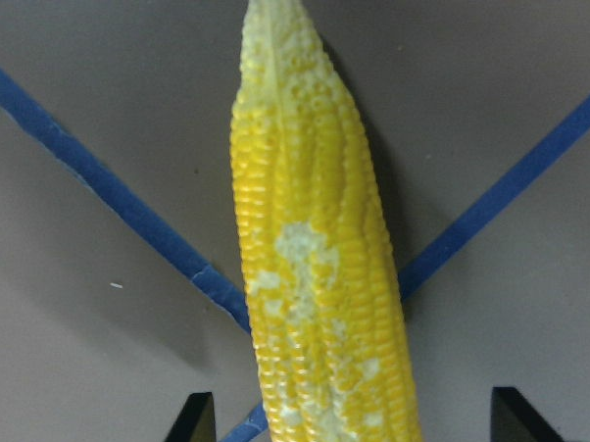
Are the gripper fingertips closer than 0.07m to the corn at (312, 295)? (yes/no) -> Yes.
